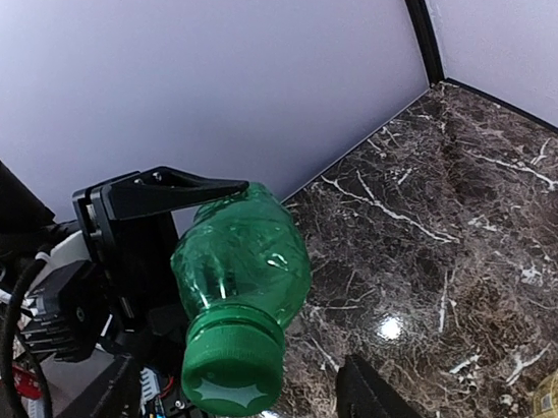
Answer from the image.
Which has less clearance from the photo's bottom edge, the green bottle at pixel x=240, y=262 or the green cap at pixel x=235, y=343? the green cap
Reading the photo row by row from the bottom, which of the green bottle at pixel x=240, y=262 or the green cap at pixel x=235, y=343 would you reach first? the green cap
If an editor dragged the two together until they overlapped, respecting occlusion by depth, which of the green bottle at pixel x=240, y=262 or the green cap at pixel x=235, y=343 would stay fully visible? the green cap
